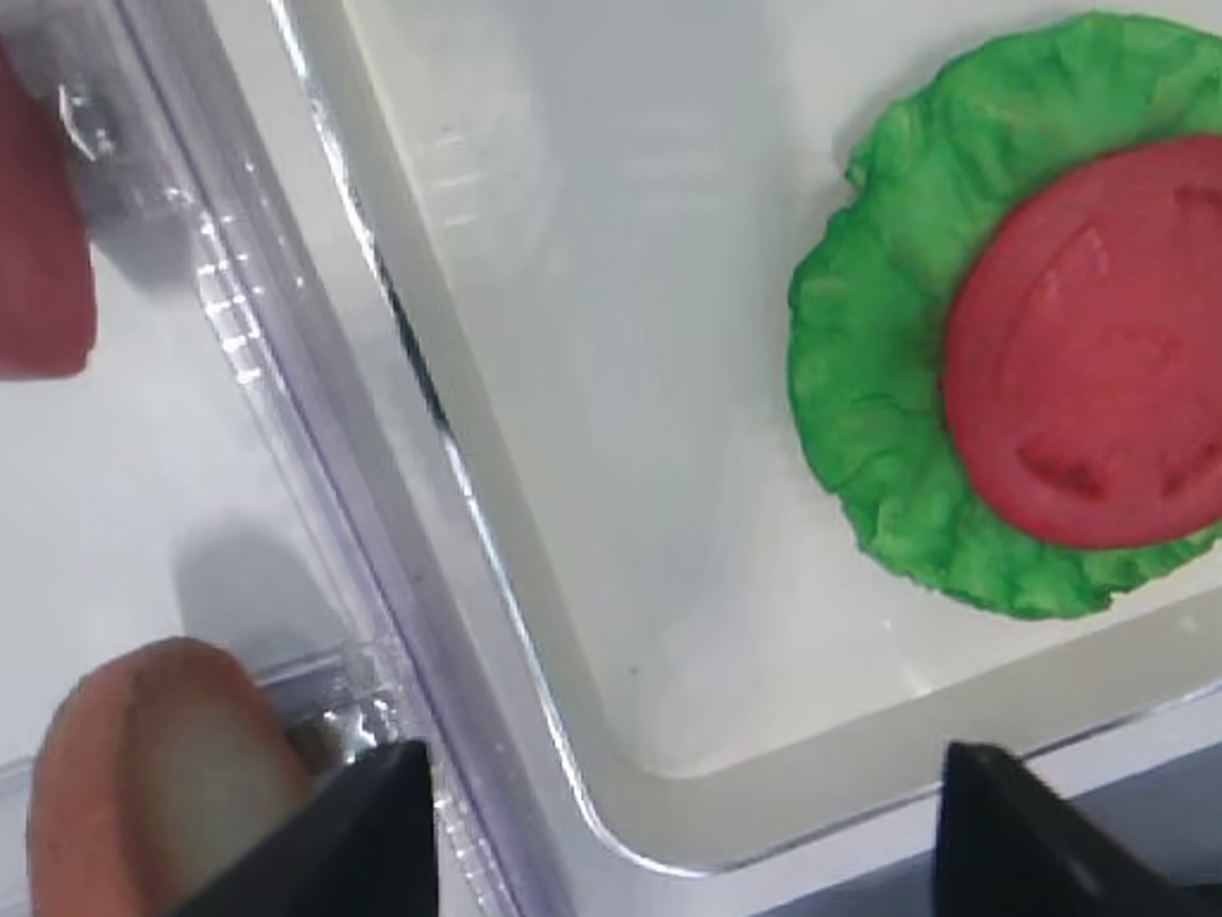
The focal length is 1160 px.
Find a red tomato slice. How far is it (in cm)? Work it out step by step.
Pixel: (1146, 339)
Edge pixels: (1068, 176), (1220, 517)
Apparent span = sqrt((1220 - 1068)^2 + (517 - 176)^2) = 373 px
True span ≈ 7.8 cm
Distance = focal length * true span / apparent span = 1160 * 7.8 / 373 = 24.3 cm
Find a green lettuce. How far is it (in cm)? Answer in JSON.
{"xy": [1042, 101], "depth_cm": 21.9}
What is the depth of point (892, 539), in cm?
24.4
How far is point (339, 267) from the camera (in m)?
0.219
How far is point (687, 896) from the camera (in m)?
0.287
